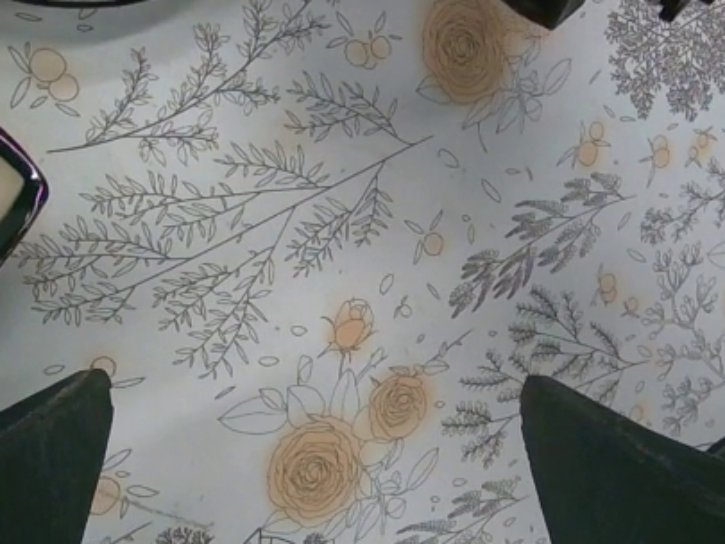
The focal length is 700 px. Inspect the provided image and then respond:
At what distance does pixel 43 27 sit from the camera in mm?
203

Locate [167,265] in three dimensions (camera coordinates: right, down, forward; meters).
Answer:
(-0.064, -0.002, 0.226)

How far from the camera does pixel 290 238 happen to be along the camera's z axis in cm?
24.7

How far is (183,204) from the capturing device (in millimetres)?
228

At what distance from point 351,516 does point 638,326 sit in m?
0.168

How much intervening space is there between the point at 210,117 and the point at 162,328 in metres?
0.071

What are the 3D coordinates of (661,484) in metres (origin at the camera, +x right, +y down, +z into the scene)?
(0.038, 0.027, 0.090)

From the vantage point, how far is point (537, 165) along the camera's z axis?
11.85 inches

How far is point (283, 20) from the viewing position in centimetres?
24.0

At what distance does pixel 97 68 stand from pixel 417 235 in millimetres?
129

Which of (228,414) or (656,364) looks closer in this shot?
(228,414)

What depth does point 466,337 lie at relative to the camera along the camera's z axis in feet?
0.950

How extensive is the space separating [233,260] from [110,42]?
7.8cm

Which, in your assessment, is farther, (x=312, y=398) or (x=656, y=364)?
(x=656, y=364)

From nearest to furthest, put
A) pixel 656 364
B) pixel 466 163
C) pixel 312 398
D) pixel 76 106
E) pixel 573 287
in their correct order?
pixel 76 106, pixel 312 398, pixel 466 163, pixel 573 287, pixel 656 364

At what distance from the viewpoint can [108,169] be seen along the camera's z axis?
0.215 m

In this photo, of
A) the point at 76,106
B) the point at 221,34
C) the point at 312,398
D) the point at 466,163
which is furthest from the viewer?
the point at 466,163

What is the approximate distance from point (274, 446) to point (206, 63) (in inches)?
5.27

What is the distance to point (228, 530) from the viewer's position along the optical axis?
0.800ft

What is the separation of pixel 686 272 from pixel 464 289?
136 mm

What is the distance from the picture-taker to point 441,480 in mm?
289

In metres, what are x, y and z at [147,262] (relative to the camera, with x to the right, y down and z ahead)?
(-0.069, -0.003, 0.223)

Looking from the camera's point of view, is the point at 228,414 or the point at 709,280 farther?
the point at 709,280
